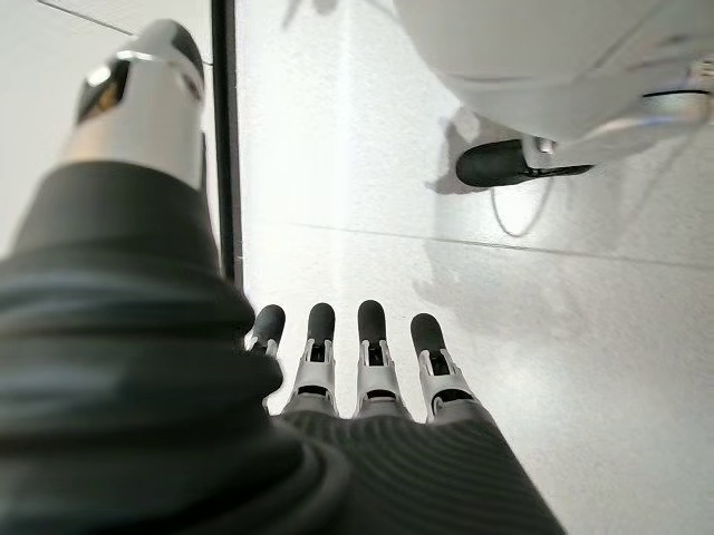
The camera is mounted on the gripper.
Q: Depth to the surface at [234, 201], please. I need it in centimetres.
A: 75 cm
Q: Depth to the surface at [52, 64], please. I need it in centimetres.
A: 43 cm
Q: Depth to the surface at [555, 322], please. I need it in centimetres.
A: 58 cm
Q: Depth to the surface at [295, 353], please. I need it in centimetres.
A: 74 cm
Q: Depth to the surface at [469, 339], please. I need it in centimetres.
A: 63 cm
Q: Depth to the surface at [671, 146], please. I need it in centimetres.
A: 50 cm
